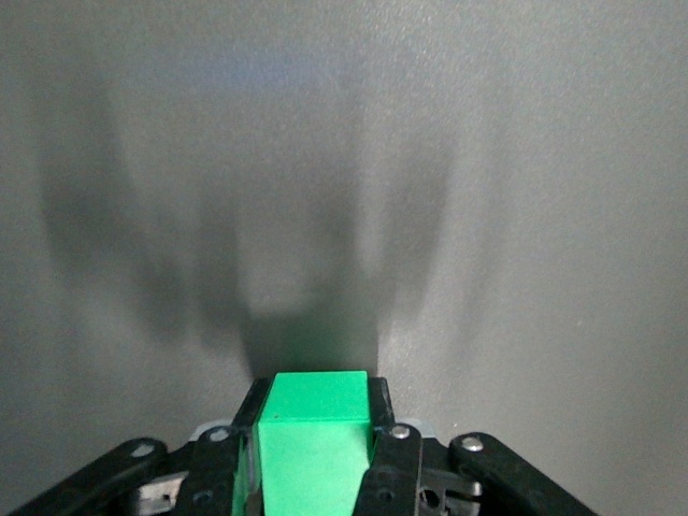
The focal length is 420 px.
Give the depth of the green cube at pixel (317, 435) relative to the camera. No need to be exact. Answer in a sentence.

I'd say 127 millimetres.

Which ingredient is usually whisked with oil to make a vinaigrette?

Vinegar

When you look at this photo, can you tell me which of the two, the spot at (401, 278) or the spot at (569, 452), is positioned farther away from the camera that took it? Answer in a sentence.

The spot at (569, 452) is deeper.

What depth would a depth sensor at the camera report for the spot at (363, 252)? No need to be exact. Answer in a sentence.

I'd say 154 millimetres.

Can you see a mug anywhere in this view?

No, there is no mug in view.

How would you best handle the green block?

Grip it evenly on two opposite flat sides and lower it gently before letting go.

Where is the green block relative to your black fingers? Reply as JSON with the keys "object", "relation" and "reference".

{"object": "green block", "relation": "between", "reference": "black gripper fingers"}

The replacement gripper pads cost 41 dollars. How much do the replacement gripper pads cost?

41 dollars

